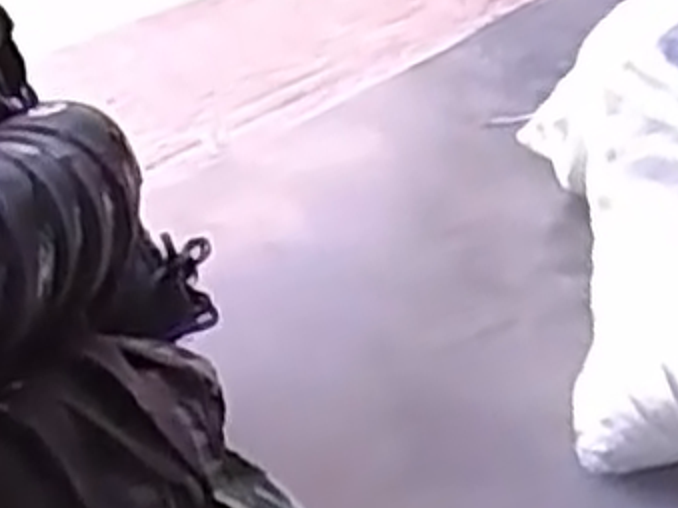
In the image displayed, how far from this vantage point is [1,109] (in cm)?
98.5

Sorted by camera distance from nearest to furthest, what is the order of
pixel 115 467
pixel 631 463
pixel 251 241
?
1. pixel 115 467
2. pixel 631 463
3. pixel 251 241

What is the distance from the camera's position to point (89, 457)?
0.92 metres

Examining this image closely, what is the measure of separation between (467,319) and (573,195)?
0.29m

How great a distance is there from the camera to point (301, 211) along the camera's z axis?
62.22 inches

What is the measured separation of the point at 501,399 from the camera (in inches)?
52.52

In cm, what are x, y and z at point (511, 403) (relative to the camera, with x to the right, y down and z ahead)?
(16.4, 14.2, 132.7)

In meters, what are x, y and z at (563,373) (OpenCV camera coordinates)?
(0.220, 0.116, 1.367)

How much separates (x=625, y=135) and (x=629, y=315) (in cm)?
18.1

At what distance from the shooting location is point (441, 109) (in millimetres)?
1827

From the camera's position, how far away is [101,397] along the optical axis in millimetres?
924

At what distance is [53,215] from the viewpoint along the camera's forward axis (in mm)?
925

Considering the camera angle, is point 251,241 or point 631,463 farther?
point 251,241

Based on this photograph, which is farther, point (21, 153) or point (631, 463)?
point (631, 463)

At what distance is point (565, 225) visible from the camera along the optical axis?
1.63 meters

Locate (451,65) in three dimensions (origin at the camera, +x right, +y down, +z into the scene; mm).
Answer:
(162, -276, 1971)

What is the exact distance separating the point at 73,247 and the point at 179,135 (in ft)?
2.37

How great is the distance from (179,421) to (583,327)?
0.60 metres

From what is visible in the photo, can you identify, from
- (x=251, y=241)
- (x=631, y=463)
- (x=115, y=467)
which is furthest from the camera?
(x=251, y=241)

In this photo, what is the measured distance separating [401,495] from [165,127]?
0.65 metres

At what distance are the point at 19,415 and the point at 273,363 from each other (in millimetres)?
430

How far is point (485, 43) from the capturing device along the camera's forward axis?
2060 mm
